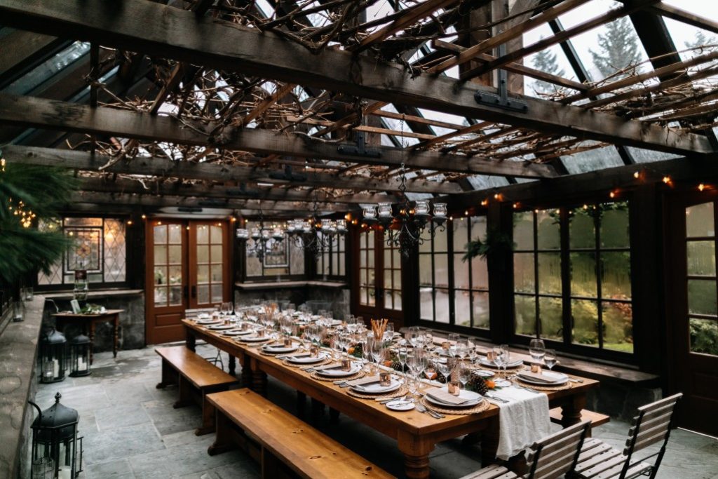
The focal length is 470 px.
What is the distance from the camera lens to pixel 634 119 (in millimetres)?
3574

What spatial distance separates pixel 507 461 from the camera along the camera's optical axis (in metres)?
3.09

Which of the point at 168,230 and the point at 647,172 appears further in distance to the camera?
the point at 168,230

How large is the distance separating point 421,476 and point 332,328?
2547 millimetres

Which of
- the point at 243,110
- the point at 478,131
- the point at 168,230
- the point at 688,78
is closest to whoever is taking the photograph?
the point at 688,78

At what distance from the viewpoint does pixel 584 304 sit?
536cm

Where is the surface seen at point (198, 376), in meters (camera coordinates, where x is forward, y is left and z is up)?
(4.91, 1.68, -1.43)

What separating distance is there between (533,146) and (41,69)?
4819mm

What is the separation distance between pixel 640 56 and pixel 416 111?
2.26 meters

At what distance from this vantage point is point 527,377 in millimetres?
3309

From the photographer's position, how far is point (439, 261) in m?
7.47

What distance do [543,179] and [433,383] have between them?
3.32 m

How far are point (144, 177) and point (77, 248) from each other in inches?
216

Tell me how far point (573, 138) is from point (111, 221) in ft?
26.3

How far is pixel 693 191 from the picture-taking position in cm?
448

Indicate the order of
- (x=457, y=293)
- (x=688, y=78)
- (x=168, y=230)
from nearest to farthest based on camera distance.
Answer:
(x=688, y=78) → (x=457, y=293) → (x=168, y=230)

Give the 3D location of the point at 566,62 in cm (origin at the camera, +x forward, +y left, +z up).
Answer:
(420, -186, 159)

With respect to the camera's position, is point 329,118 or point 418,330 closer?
point 418,330

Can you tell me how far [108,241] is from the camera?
346 inches

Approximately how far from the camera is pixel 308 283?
34.7ft

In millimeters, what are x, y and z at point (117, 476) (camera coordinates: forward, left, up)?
(3635, 1874, -1838)

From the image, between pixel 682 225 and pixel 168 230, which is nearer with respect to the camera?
pixel 682 225

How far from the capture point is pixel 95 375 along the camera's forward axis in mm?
6863
